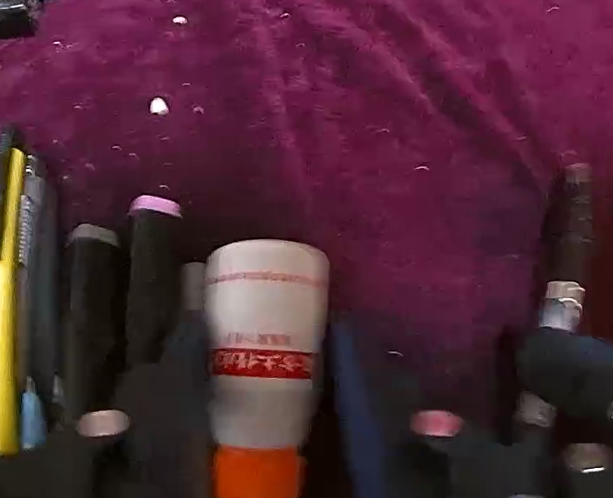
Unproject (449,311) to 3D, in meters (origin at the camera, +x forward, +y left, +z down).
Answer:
(0.147, -0.042, 0.019)

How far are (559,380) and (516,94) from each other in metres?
0.119

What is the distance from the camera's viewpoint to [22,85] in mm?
163

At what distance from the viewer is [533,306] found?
14.8 centimetres

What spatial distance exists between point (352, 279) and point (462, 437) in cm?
7.3

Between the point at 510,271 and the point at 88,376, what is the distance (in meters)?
0.126

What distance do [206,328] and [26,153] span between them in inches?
2.99

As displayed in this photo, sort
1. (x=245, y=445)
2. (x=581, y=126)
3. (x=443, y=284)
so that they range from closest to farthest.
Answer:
(x=245, y=445) → (x=443, y=284) → (x=581, y=126)

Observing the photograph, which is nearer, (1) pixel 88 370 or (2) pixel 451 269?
(1) pixel 88 370

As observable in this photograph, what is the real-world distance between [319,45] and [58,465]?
0.167m

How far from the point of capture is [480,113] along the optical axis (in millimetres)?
178

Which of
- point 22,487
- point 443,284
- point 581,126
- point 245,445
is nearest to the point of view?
point 22,487

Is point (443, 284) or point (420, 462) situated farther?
point (443, 284)

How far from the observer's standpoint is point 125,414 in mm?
83

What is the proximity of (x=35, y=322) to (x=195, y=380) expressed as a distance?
51 mm

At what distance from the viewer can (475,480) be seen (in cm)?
7.0

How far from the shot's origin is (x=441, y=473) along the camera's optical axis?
0.075 m

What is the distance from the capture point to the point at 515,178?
0.554ft

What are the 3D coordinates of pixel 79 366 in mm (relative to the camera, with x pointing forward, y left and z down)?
(110, 53, 29)

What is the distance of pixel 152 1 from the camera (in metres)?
0.186

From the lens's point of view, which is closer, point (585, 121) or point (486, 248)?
point (486, 248)

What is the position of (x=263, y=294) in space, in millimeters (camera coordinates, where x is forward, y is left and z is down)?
(115, 10, 10)

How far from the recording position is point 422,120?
17.4 centimetres
